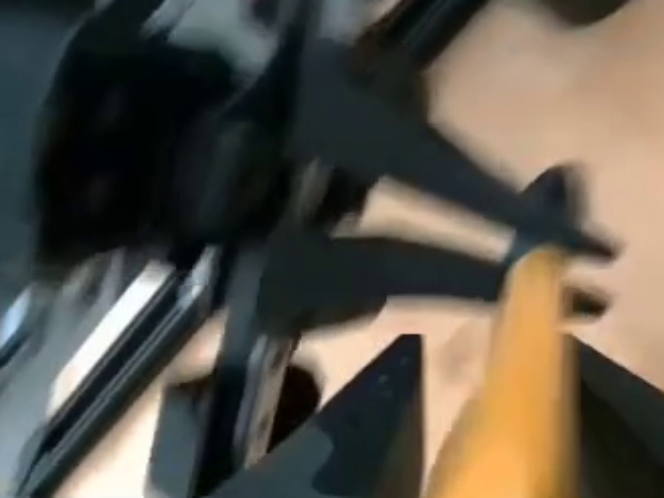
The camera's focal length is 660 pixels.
Prompt: What distance separates the handle at (511, 428) from the camera? In centimetres, please.
Response: 7.9 centimetres.

Prompt: How far away from the viewer does the point at (167, 179) sit? In centimetres, please.
Response: 16.0 centimetres.

Prompt: Depth of the point at (108, 484) minus depth of the point at (23, 252)? In centimetres, please.
Response: 42.4 centimetres.

Prompt: How far away does the point at (484, 314) sit from the point where this was shot? In centimetres, please.
Response: 30.2 centimetres.

Prompt: Between the point at (296, 227) and the point at (462, 33), what's closest to the camera?
Response: The point at (296, 227).

Prompt: What's the 3D distance the handle at (511, 428) to the point at (23, 252)? In centimetres, please.
Response: 9.9 centimetres.

Prompt: Estimate depth: the point at (557, 31). In centimetres, please.
Response: 34.5 centimetres.

